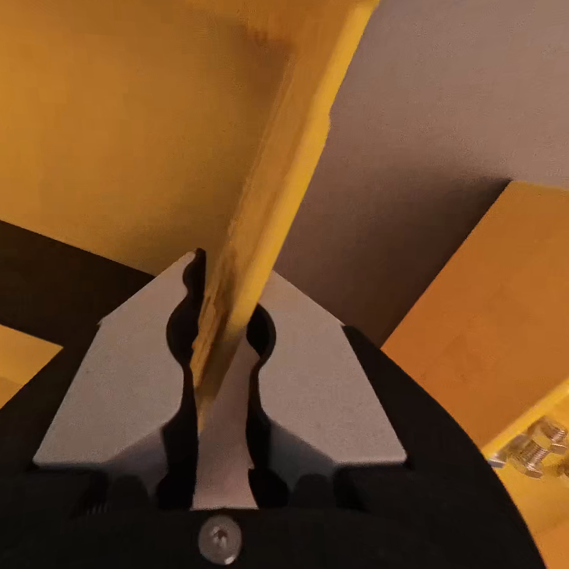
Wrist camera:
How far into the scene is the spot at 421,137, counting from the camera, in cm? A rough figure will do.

18 cm

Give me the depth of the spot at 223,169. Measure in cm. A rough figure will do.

18 cm

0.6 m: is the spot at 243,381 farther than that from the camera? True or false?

False

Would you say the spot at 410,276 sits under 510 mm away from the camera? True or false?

True

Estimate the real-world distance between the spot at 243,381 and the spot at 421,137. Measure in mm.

174 mm

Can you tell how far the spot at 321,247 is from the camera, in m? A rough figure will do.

0.20 m

